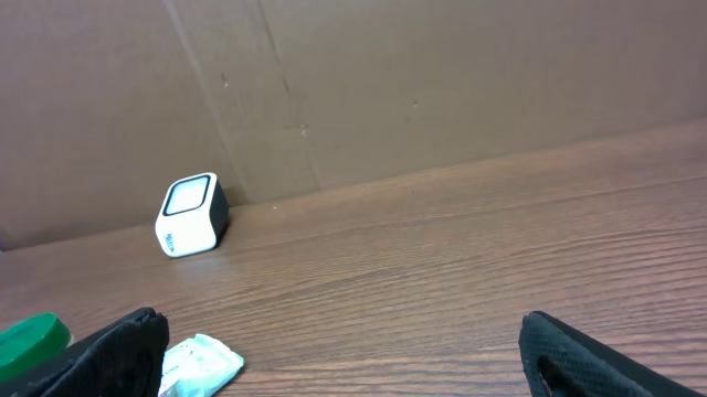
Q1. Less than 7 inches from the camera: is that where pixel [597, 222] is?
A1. Nope

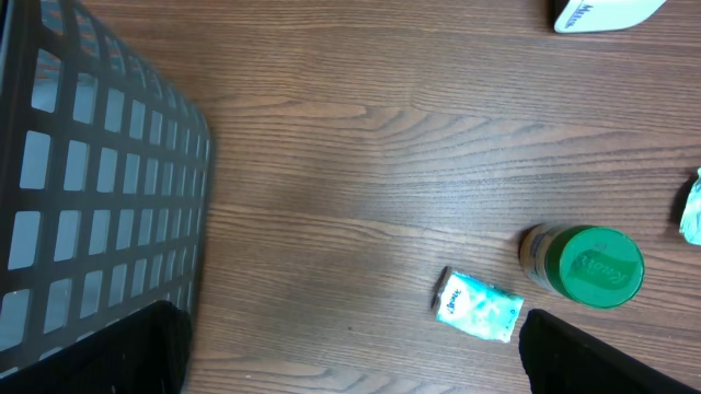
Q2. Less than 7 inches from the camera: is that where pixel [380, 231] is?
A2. Nope

